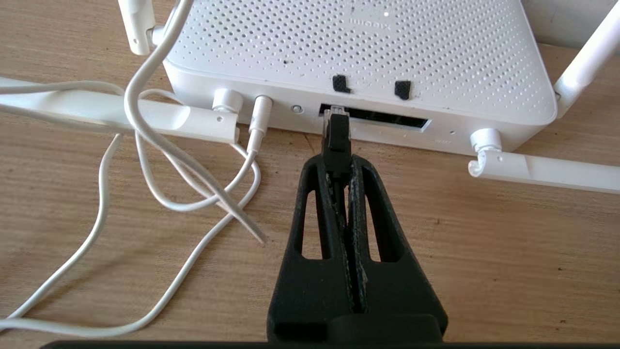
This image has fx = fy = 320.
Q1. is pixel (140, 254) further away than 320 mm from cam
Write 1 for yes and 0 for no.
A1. 0

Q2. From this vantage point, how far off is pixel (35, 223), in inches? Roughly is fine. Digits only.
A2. 5

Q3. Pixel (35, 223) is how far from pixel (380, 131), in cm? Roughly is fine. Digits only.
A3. 17

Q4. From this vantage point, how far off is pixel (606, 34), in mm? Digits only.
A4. 142

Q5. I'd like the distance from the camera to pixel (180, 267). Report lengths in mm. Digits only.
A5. 135

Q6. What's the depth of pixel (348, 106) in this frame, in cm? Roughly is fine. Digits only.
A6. 15

